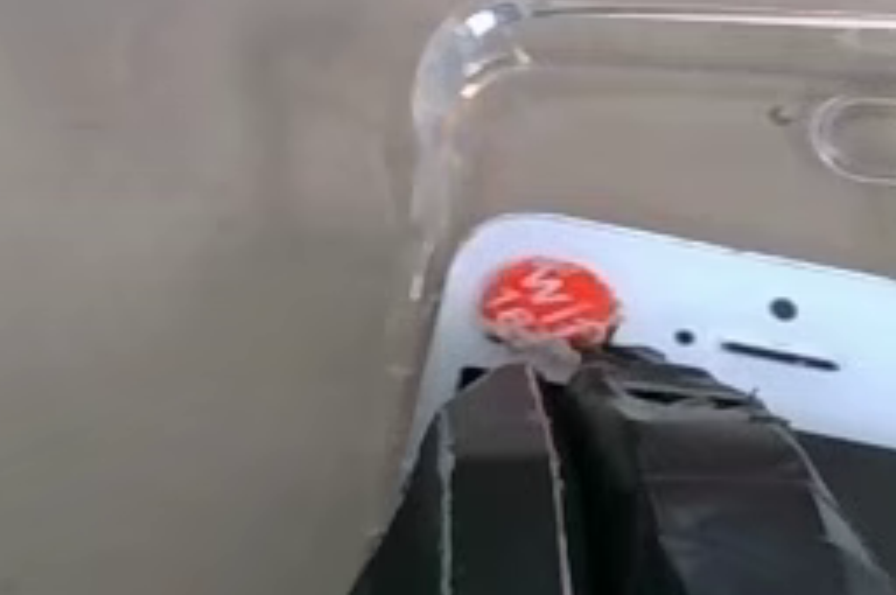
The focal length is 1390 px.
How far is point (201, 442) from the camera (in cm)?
11.5
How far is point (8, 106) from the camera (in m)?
0.13
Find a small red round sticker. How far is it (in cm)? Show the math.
Position in the image: (547, 299)
Opposite edges: (481, 298), (617, 305)
Apparent size = sqrt((617 - 481)^2 + (305 - 298)^2) = 136 px
Physical size ≈ 1.1 cm
Depth = focal length * physical size / apparent size = 1390 * 1.1 / 136 = 11.2 cm
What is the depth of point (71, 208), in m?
0.13
